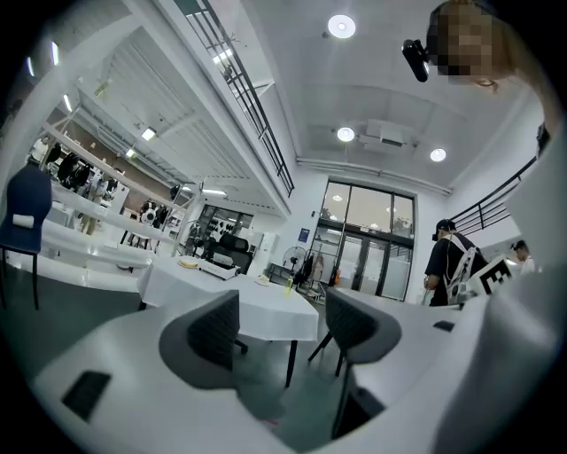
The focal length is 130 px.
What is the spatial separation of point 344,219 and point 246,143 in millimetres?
3823

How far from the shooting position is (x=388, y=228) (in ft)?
13.040

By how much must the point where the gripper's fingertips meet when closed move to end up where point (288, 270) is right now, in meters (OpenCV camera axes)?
(0.109, 1.300, 3.908)

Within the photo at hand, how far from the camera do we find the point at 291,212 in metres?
4.699

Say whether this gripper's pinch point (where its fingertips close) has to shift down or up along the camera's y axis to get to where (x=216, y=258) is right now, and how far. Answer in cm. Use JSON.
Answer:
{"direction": "down", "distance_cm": 18.7}

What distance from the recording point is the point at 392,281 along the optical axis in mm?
3447

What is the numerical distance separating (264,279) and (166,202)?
4.657 ft

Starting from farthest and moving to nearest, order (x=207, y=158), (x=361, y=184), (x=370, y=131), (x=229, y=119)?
1. (x=361, y=184)
2. (x=370, y=131)
3. (x=207, y=158)
4. (x=229, y=119)

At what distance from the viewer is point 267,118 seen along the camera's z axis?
8.963ft

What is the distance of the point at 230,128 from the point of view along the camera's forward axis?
1623mm

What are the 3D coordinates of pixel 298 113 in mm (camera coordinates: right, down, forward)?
(445, -3733, 3627)

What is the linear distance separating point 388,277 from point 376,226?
1.766 metres

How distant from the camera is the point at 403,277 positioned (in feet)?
11.091

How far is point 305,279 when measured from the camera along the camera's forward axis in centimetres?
384.4

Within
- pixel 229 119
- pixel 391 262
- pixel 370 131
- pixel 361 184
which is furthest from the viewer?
pixel 361 184

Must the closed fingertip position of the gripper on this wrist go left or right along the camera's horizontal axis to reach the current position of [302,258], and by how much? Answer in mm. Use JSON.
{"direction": "right", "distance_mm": 554}

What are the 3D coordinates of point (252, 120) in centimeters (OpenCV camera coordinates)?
(-63.3, -214.5, 222.7)

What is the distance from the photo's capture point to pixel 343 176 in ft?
15.043

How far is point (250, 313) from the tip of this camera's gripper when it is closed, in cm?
71.3

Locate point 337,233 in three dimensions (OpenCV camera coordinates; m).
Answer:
(1.781, 0.221, 4.366)

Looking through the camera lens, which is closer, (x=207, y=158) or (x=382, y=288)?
(x=207, y=158)

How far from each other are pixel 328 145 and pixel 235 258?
5.183 meters

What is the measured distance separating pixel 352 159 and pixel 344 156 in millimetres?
324

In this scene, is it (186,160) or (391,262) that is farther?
(391,262)

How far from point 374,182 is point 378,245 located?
7.396 feet

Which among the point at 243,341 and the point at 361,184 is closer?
the point at 243,341

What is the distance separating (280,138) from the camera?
3559 mm
